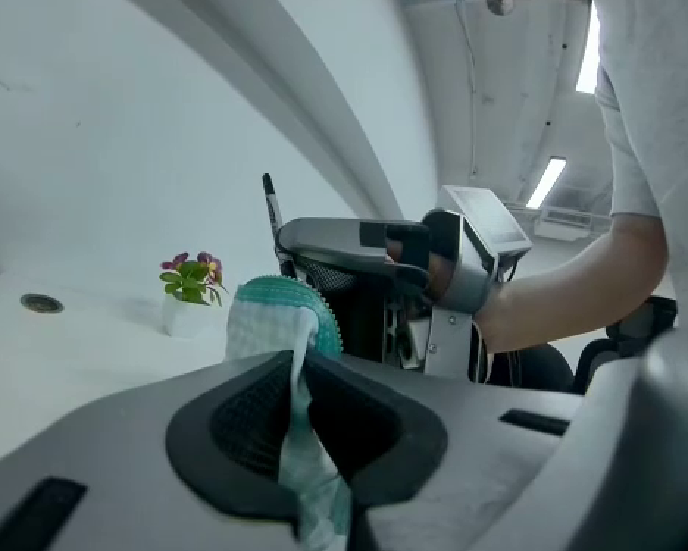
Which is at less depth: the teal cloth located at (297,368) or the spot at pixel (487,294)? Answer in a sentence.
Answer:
Of the teal cloth located at (297,368) and the spot at pixel (487,294), the lower depth value goes to the teal cloth located at (297,368).
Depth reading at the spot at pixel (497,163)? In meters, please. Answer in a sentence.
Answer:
From the lens, the spot at pixel (497,163) is about 2.943 m away.
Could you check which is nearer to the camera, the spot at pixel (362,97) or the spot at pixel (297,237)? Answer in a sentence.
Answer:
Between the spot at pixel (362,97) and the spot at pixel (297,237), the lens is nearest to the spot at pixel (297,237).
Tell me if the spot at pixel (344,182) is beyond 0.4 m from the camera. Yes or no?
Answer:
Yes.
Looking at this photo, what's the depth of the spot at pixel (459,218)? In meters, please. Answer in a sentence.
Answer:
In camera coordinates, the spot at pixel (459,218) has a depth of 0.143 m.
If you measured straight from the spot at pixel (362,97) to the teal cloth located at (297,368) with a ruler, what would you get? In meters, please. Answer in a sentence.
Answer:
Between the spot at pixel (362,97) and the teal cloth located at (297,368), the distance is 0.869 m.
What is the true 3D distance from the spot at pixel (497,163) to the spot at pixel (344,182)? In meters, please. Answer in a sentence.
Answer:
The actual distance between the spot at pixel (497,163) and the spot at pixel (344,182) is close to 3.349 m.
